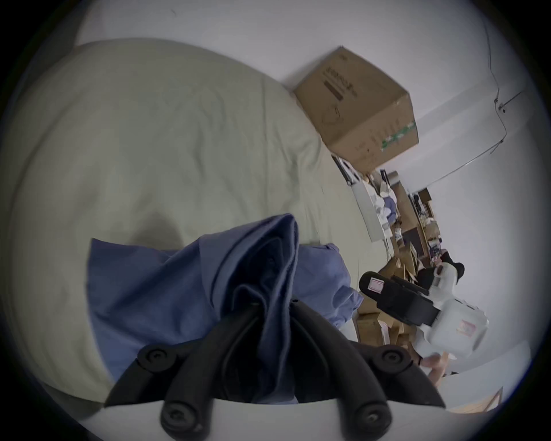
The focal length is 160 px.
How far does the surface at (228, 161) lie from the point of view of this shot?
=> 275 mm.
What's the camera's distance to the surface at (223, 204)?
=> 236 mm.
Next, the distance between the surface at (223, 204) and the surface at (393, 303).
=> 278 mm.
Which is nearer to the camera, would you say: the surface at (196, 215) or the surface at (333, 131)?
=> The surface at (196, 215).
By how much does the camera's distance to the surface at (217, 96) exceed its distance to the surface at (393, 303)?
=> 176 mm.
